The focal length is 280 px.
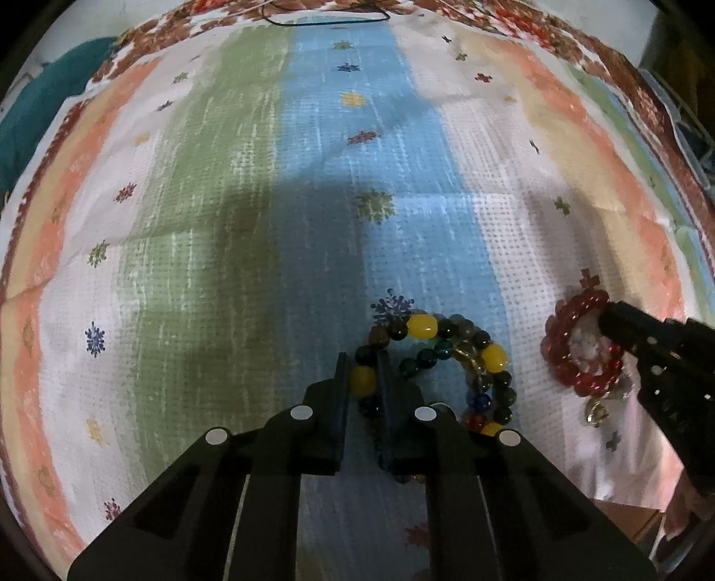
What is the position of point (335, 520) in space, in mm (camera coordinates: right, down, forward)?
(-12, 106, 97)

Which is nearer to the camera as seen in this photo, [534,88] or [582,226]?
[582,226]

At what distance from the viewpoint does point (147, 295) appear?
12.2 cm

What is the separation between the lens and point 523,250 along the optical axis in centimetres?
14.2

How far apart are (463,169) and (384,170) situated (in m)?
0.053

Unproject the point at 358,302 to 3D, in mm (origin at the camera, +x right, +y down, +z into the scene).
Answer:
(-2, 4, 131)

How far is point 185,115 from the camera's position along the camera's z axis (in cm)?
16.7

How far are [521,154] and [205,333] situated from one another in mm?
239

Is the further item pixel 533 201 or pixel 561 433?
pixel 533 201

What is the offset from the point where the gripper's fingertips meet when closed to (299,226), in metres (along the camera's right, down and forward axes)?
(-0.033, -0.071, 0.009)

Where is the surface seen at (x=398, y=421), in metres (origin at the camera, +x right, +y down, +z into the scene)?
(0.011, 0.038, 0.076)

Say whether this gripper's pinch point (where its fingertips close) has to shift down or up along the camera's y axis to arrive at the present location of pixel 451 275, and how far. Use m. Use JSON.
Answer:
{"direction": "up", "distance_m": 0.044}

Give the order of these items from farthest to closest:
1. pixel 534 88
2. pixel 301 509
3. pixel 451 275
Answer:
pixel 534 88
pixel 451 275
pixel 301 509

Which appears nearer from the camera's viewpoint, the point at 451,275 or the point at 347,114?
the point at 451,275

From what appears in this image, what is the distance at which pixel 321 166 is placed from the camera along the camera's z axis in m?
0.152

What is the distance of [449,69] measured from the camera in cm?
20.4

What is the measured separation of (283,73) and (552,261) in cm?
27.1

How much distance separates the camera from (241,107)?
0.557 ft

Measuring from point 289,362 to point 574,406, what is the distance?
16.2 cm

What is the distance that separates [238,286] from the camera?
0.129 m

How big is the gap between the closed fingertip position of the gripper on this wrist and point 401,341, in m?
0.023

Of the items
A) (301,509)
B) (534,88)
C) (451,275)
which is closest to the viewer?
(301,509)

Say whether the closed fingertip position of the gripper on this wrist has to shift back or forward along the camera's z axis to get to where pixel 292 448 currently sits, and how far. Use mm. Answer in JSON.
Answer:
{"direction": "back", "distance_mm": 66}

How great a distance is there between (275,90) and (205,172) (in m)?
0.101

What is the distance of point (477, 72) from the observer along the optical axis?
0.678 feet

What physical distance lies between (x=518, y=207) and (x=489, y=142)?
0.057 metres

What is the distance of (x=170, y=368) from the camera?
4.42 inches
